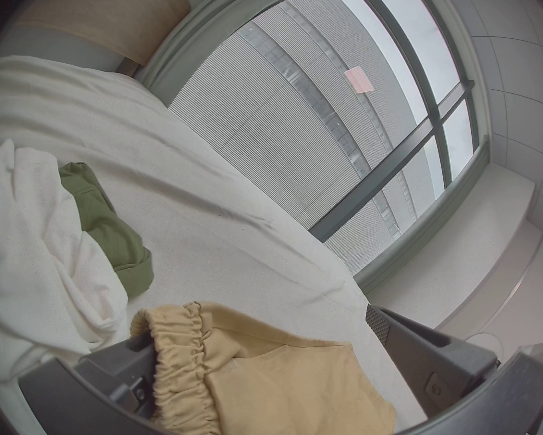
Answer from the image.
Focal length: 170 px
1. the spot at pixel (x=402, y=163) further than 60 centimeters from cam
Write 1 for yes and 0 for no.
1
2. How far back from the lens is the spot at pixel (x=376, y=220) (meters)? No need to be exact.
1.31
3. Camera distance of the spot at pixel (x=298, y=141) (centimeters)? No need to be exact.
102
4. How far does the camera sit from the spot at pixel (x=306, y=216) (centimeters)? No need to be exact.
129
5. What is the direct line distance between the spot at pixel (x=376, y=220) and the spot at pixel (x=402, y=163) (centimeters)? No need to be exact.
53
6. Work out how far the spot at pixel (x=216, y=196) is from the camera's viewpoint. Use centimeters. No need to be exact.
42
